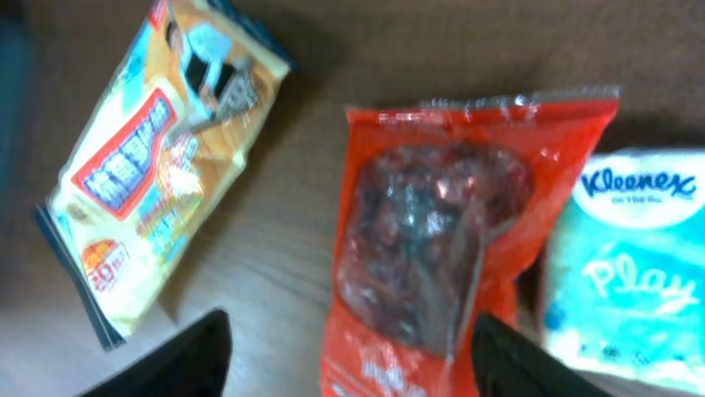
Need depth of the spot at pixel (393, 23) from the camera.
approx. 7.4 inches

Compute the depth of the spot at pixel (369, 309) in camera coordinates.
approx. 5.5 inches

Is the spot at pixel (673, 146) in excess of 3.7 inches from the lens?
yep

Which is nearer to the camera, would you say: the spot at pixel (624, 211) or the spot at pixel (67, 36)?
the spot at pixel (624, 211)

